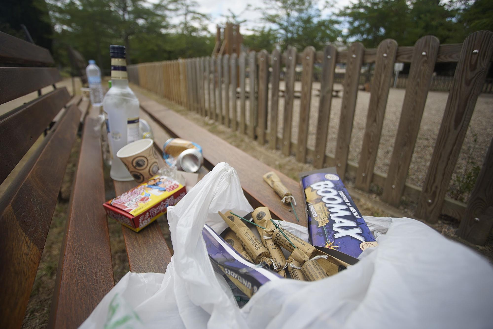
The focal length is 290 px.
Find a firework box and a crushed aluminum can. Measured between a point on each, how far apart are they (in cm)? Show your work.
Firework box: at (334, 217), depth: about 35.3 cm
Crushed aluminum can: at (183, 155), depth: about 52.2 cm
Gap across the image: about 24.0 cm
Depth gap = 52.2 - 35.3 = 16.9 cm
Straight-line distance = sqrt(gap across the image^2 + depth gap^2) = sqrt(24.0^2 + 16.9^2) = 29.4 cm
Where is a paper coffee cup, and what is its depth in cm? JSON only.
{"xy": [140, 159], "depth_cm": 44.5}
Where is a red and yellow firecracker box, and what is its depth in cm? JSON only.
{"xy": [145, 202], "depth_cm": 38.8}
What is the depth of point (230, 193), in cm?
37.6
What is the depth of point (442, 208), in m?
0.72
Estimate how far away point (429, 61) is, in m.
0.68
